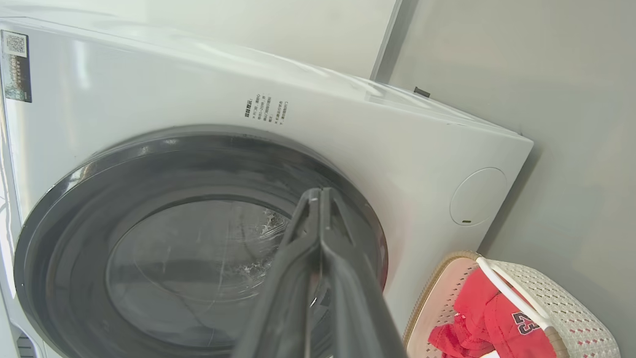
Report the depth value at the laundry basket @ (x=585, y=326). Reply in plain English. Somewhere near 0.326 meters.
What distance is the point at (x=6, y=344) from the camera at? Reply in plain English. Estimated at 0.438 meters.
does the camera sit more than 1 meter from the point at (x=322, y=35)
Write 1 for yes and 0 for no. 0
In this picture, how far from the camera is the point at (x=430, y=148)? Reply in plain English. I'd say 0.430 meters.
Depth to the point at (x=372, y=6), please. Reply in plain English. 0.857 meters.
